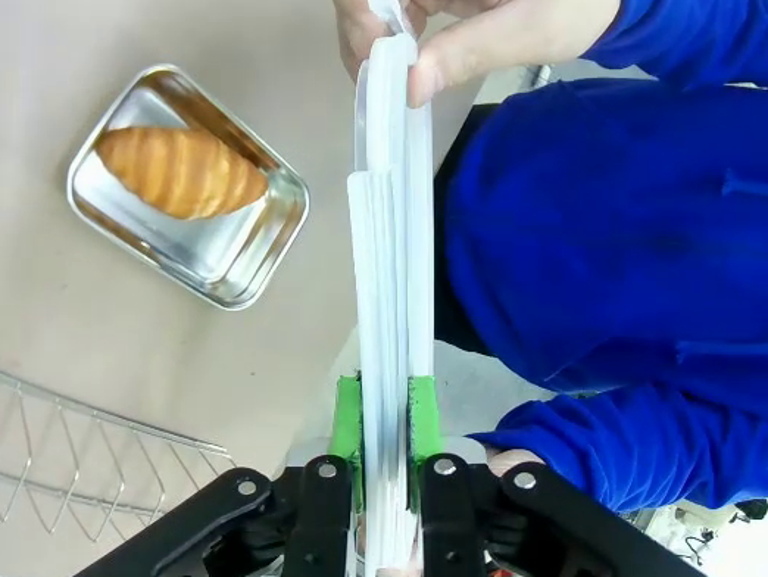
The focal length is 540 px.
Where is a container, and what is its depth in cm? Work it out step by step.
Location: (224, 256)
Opposite edges: (141, 258), (242, 124)
Size in pixels = √((242 − 141)² + (258 − 124)²) = 168 px
Physical size ≈ 12.8 cm
Distance from the camera = focal length × physical size ÷ size in pixels = 540 × 12.8 ÷ 168 = 41.1 cm
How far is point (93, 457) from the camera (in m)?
0.40
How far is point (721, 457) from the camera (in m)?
0.36
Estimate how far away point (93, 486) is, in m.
0.40
